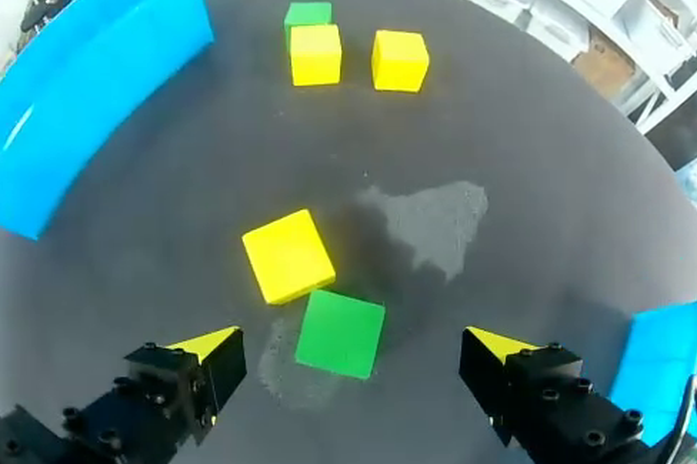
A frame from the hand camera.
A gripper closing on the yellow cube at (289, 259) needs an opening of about 2.9cm.
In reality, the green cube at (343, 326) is 2.8cm wide.
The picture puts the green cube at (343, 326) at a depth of 10.6cm.
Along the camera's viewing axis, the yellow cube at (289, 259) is 11.4cm out.
